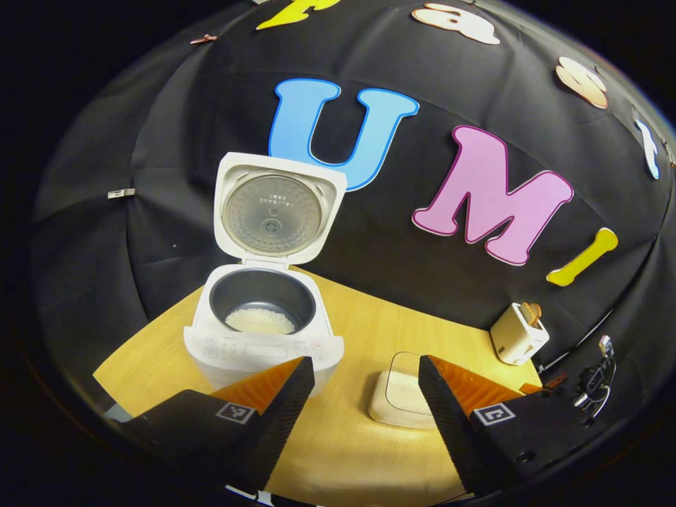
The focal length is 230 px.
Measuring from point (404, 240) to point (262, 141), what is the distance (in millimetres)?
464

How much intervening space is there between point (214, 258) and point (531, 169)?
39.93 inches

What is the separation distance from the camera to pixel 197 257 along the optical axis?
2.413ft

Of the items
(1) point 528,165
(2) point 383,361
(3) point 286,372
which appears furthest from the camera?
(2) point 383,361

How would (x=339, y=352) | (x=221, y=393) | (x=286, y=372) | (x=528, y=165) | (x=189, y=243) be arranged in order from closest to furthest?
1. (x=221, y=393)
2. (x=286, y=372)
3. (x=339, y=352)
4. (x=528, y=165)
5. (x=189, y=243)

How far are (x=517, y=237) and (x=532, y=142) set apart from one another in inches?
10.96

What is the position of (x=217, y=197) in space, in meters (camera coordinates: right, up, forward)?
(-0.224, 0.117, 0.366)

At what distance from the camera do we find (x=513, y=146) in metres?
0.327

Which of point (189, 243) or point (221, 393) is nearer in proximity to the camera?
point (221, 393)

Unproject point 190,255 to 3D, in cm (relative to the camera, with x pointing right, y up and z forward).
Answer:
(-55.1, -0.6, 71.9)

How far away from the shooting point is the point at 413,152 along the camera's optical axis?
0.420 meters

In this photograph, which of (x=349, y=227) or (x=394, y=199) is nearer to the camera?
(x=394, y=199)

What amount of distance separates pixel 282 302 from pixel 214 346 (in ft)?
0.896

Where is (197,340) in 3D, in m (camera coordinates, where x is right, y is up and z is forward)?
(-0.189, -0.124, 0.236)

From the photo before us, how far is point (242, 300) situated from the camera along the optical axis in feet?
1.570

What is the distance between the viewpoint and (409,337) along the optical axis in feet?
1.991

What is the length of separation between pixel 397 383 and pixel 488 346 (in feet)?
1.499

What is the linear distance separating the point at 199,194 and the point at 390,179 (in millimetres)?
593

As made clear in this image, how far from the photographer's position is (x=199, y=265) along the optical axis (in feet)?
2.449

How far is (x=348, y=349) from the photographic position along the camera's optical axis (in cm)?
52.2

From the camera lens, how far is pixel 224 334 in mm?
264

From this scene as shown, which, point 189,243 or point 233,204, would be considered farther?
point 189,243

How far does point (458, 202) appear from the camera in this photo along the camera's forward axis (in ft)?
1.475
